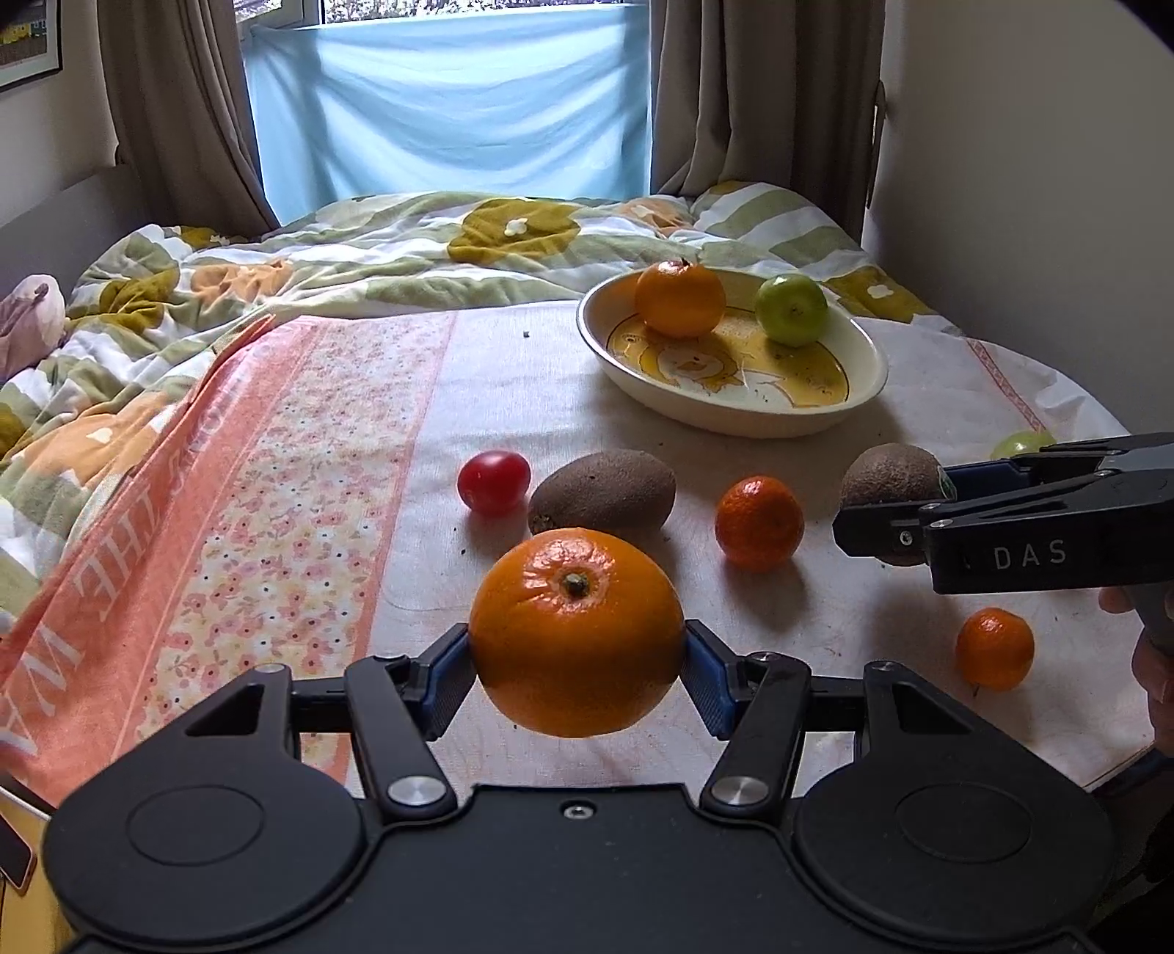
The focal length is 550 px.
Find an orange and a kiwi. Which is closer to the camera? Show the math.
Orange: pixel (578, 632), depth ~ 11.9 cm
Kiwi: pixel (885, 477), depth ~ 18.1 cm
Compare the depths: 11.9 < 18.1
Closer: orange
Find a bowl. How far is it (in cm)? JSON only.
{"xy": [734, 418], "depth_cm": 26.2}
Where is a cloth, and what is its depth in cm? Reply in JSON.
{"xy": [514, 381], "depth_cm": 33.0}
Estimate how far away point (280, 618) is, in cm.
20.9
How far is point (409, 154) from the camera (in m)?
1.27
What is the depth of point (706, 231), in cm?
110.1
